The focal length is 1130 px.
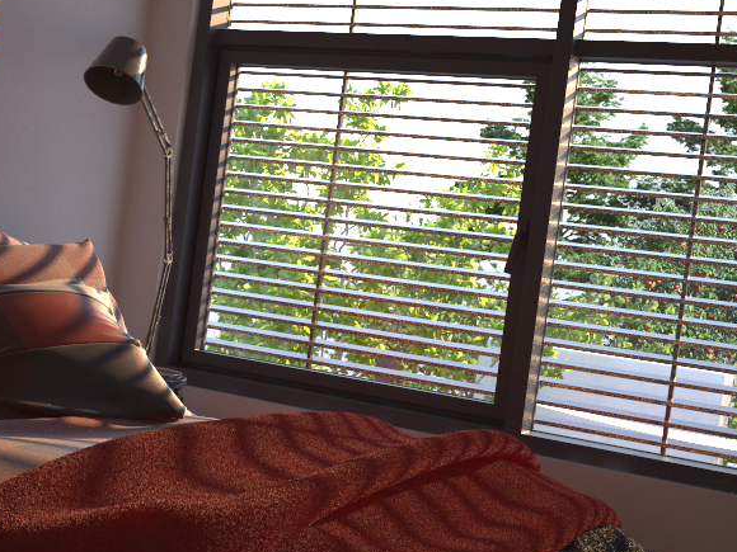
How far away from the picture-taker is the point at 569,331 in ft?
13.1

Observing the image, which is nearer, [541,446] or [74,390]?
[74,390]

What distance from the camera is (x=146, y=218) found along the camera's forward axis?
4.52m

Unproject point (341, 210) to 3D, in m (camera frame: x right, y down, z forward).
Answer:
(-0.11, -0.26, 4.37)

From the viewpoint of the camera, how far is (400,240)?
4.27 meters

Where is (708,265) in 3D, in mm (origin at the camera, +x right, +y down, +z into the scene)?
(1134, -34, 3829)

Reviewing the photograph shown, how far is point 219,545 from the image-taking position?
1539 mm

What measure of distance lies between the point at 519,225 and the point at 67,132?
1.70 m

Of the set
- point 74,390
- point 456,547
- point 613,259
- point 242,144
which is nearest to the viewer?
point 456,547

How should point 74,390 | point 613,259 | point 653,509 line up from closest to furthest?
1. point 74,390
2. point 653,509
3. point 613,259

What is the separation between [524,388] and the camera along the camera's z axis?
3930 mm

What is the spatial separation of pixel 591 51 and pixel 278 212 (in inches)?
53.4

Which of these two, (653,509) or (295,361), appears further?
(295,361)

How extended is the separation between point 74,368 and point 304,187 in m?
1.89

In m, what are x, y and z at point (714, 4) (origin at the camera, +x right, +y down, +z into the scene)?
(1.16, -0.92, 3.85)

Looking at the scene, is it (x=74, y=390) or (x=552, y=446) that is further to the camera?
(x=552, y=446)

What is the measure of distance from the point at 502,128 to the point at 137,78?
53.9 inches

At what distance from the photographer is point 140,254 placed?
4526mm

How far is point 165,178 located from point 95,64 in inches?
27.0

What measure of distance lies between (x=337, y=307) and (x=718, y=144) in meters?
1.51

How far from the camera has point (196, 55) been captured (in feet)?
14.8

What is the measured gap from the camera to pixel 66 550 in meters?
1.58

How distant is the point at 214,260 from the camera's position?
4589 millimetres
